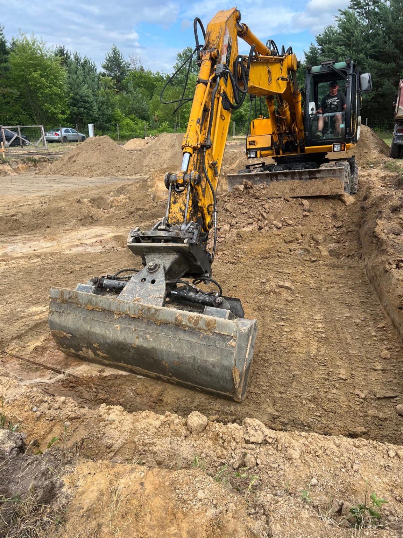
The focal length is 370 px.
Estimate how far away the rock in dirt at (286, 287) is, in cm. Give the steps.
Edge pixels: (277, 283), (294, 288)
Real span ≈ 23.0 cm
Span in pixels = √((294 - 277)² + (288 - 283)²) = 18 px
Distance from the camera = focal length × real span / span in pixels = 370 × 23.0 / 18 = 472.8 cm
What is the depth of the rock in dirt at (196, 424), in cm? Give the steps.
Edge pixels: (203, 414), (190, 432)
Real span ≈ 14.7 cm
Span in pixels = √((203 - 190)² + (432 - 414)²) = 22 px
Distance from the camera = focal length × real span / span in pixels = 370 × 14.7 / 22 = 247.2 cm
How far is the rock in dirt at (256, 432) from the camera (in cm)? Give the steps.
Edge pixels: (243, 435), (275, 435)
Real span ≈ 21.3 cm
Span in pixels = 275 - 243 = 32 px
Distance from the camera = focal length × real span / span in pixels = 370 × 21.3 / 32 = 246.3 cm
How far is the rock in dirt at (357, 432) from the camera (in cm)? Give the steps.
Edge pixels: (348, 434), (366, 430)
Real span ≈ 13.2 cm
Span in pixels = √((366 - 348)² + (434 - 430)²) = 18 px
Distance from the camera = focal length × real span / span in pixels = 370 × 13.2 / 18 = 271.3 cm
